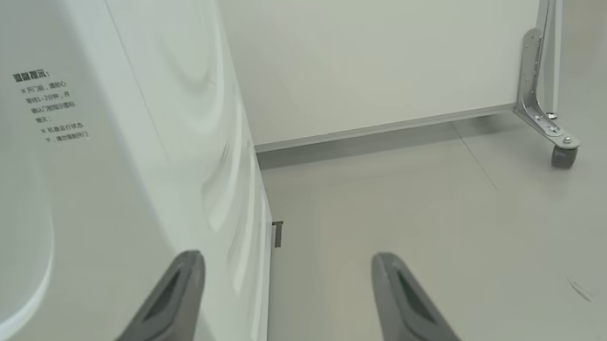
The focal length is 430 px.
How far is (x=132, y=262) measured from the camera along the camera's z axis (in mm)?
312

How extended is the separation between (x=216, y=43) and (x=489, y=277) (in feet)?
1.687

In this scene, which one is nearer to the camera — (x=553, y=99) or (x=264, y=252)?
(x=264, y=252)

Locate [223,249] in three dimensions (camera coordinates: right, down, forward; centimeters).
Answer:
(-8.5, 8.3, 44.1)

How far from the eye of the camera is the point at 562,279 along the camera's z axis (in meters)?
0.627

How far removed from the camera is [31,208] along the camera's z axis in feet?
0.971

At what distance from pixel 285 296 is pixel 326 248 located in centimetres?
12.6

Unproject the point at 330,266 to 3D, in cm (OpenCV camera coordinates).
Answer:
(4.4, 16.2, 71.5)

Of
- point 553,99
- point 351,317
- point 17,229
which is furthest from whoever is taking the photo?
point 553,99

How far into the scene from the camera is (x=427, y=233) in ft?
2.474

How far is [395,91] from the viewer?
93.8 centimetres

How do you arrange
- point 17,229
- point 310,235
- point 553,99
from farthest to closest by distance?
point 553,99, point 310,235, point 17,229

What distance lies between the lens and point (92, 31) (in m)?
0.245

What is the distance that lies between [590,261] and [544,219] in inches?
4.36

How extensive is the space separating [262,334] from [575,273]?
1.524 ft

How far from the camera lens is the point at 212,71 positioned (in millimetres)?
503

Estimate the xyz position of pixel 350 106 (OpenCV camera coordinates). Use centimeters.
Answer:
(9.6, -13.5, 94.3)

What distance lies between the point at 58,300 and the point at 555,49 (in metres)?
1.018

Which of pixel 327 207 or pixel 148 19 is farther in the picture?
pixel 327 207

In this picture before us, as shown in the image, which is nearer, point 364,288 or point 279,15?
point 364,288

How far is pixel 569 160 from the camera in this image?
85.5 cm

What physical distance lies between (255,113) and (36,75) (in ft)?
2.267

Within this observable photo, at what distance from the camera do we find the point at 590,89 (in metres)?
1.122
